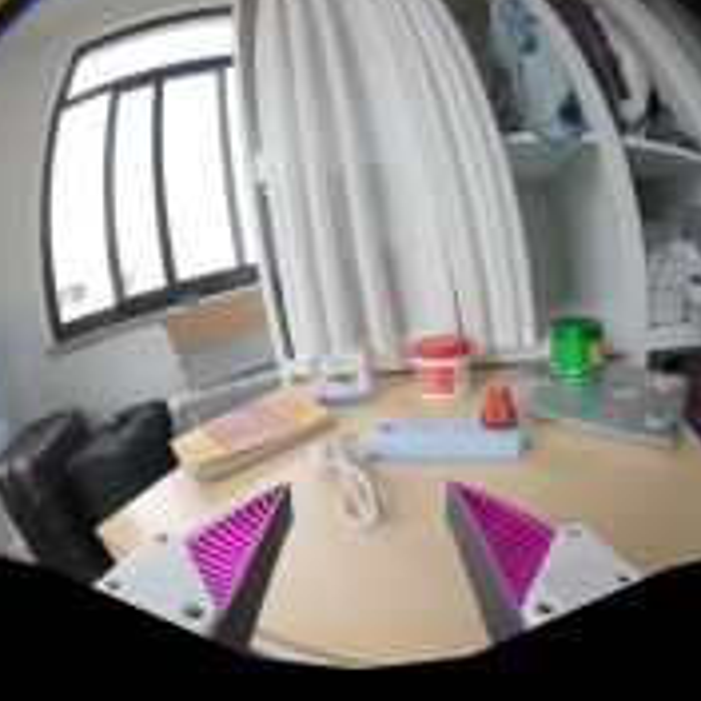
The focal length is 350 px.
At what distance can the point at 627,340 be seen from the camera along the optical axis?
53.1 centimetres

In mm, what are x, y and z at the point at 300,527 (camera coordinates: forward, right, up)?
(311, -50, -175)

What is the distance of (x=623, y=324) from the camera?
1.887 feet

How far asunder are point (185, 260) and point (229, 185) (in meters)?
0.372

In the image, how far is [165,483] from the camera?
420mm

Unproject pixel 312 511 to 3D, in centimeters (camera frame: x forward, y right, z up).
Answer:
(33.4, -4.0, -16.7)

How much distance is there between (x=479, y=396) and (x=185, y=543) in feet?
1.660

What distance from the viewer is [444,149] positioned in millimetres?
521

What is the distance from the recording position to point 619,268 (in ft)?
1.843

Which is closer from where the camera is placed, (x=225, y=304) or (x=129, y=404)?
(x=225, y=304)

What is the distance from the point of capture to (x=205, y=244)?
1.294m

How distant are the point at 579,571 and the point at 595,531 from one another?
0.218 meters

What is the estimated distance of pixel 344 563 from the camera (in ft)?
0.834

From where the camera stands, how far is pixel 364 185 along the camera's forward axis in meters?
0.602

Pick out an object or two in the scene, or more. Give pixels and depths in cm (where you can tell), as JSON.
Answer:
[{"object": "silver laptop", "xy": [615, 404], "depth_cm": 35.5}, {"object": "red-lidded jar", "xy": [440, 364], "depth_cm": 53.3}, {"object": "green cup", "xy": [575, 344], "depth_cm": 43.3}, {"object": "white cable", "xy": [348, 483]}, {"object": "white power strip", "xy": [432, 436], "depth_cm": 38.3}, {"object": "wooden table", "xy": [372, 587], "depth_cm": 22.3}]

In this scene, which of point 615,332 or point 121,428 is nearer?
point 615,332

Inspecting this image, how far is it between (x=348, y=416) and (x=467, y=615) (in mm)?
402

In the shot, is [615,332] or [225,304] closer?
[615,332]
